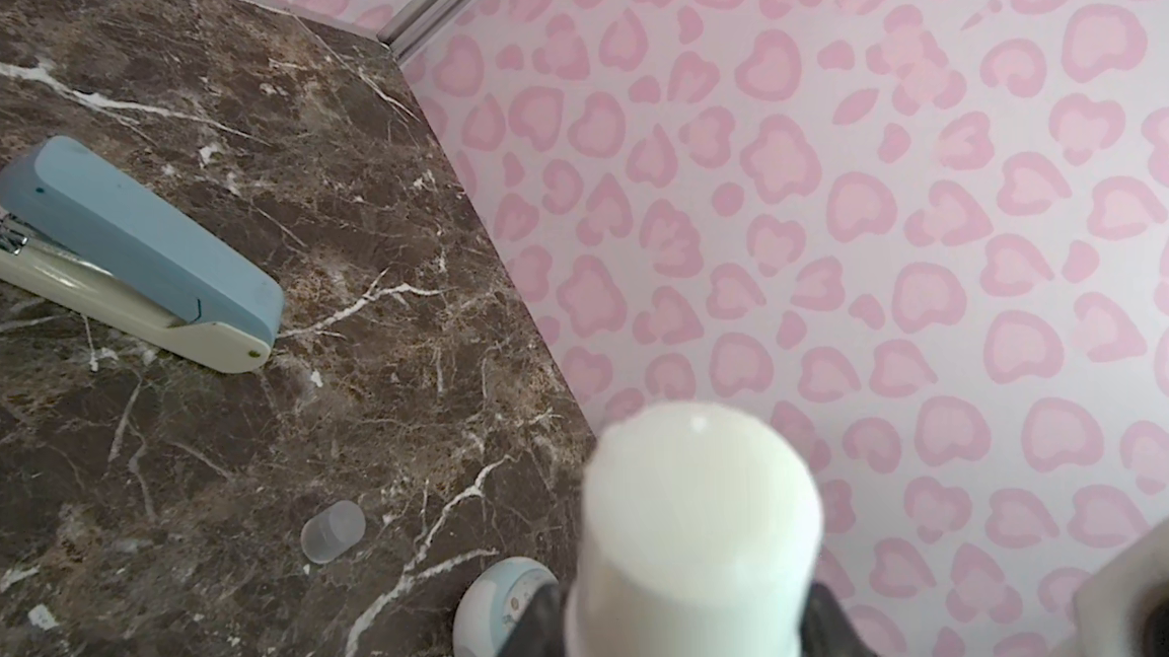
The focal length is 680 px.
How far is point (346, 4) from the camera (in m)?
0.741
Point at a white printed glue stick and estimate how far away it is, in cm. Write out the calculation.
Position in the image: (701, 500)
Opposite edges: (565, 612), (799, 645)
Size in pixels = √((799 - 565)² + (645 - 612)²) = 236 px
Real size ≈ 2.3 cm
Distance = focal length · real size / size in pixels = 680 · 2.3 / 236 = 6.6 cm
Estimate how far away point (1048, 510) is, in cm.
66.4
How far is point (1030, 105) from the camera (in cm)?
66.2
